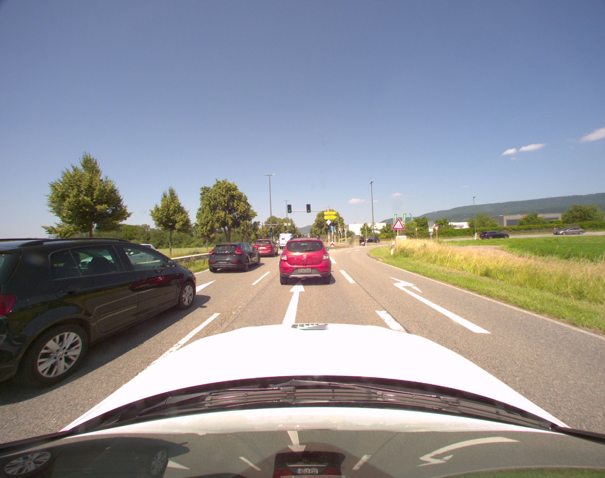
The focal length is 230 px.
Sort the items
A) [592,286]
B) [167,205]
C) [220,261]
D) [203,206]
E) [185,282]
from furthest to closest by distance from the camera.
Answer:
[203,206]
[167,205]
[220,261]
[592,286]
[185,282]

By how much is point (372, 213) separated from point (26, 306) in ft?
154

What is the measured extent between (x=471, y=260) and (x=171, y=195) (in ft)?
122

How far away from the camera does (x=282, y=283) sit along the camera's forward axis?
7646 mm

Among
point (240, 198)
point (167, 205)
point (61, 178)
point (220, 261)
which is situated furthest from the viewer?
point (240, 198)

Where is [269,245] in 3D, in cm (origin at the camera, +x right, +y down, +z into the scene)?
(-308, 65, 1870)

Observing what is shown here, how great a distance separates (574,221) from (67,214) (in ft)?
316

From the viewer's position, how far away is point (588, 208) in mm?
54455

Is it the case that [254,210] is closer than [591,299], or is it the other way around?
[591,299]

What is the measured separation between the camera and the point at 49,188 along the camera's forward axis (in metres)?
19.9

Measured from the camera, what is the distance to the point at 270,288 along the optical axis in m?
7.32

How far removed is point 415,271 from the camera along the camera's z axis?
9.58 meters

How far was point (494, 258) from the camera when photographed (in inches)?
355

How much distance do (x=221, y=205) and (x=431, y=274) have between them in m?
52.5

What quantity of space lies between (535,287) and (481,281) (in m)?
1.27

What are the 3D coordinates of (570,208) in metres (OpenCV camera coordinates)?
(68.57, -7.59, 58.81)

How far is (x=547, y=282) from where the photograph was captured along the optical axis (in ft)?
21.4

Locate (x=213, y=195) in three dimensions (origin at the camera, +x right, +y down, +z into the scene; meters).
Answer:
(-21.92, -9.69, 53.10)

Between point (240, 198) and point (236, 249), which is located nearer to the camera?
point (236, 249)

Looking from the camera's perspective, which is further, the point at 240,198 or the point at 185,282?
the point at 240,198

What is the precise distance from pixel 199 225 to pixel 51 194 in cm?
3696

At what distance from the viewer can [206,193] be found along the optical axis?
180ft

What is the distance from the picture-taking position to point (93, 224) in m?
21.9
